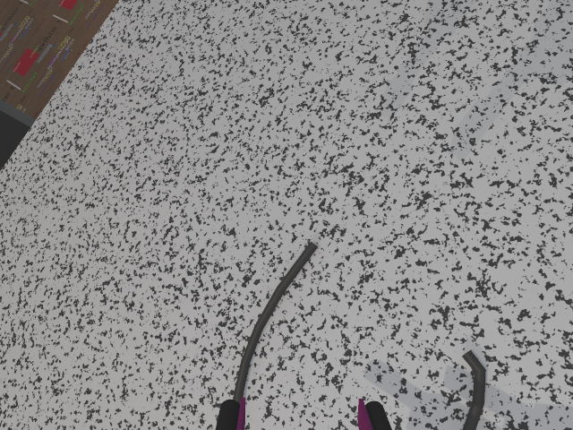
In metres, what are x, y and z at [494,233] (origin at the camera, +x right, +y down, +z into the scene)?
(0.107, 0.009, 0.255)

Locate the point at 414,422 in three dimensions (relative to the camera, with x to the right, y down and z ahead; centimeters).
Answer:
(6.2, 10.1, 24.2)

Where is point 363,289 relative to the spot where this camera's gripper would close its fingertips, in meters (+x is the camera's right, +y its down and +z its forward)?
(0.037, -0.026, 0.102)

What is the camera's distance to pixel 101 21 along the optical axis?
1.970m

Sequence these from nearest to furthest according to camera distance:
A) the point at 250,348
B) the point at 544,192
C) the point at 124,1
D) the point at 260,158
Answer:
the point at 544,192 → the point at 250,348 → the point at 260,158 → the point at 124,1

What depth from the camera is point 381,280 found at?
27.0cm

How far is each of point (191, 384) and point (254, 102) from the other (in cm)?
19.0

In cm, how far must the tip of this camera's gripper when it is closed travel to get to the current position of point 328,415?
9.7

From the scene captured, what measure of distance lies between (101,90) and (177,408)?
0.267 meters

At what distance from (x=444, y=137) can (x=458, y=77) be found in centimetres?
3.9

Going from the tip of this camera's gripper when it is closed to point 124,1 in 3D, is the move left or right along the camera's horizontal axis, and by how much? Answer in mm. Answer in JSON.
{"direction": "left", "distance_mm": 151}

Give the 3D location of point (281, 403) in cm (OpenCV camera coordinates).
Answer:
(-0.3, 10.3, 27.0)

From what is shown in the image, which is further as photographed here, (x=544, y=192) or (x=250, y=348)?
(x=250, y=348)

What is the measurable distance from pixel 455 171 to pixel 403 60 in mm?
84

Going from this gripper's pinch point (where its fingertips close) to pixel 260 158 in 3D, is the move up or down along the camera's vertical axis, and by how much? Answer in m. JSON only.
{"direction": "up", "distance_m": 0.105}

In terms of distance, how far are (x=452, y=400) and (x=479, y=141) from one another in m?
0.138

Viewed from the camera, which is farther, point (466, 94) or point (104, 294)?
point (104, 294)

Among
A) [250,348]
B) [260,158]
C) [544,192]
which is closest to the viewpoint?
[544,192]

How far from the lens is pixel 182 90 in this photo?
0.379 m

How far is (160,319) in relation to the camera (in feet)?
1.047

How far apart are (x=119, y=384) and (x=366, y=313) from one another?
0.547 ft

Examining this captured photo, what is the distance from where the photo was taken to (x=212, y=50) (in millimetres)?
380

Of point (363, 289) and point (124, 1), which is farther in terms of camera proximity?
point (124, 1)

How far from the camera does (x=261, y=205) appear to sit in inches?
12.47

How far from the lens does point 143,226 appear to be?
13.78 inches

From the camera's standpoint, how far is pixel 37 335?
0.356m

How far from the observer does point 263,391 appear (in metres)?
0.276
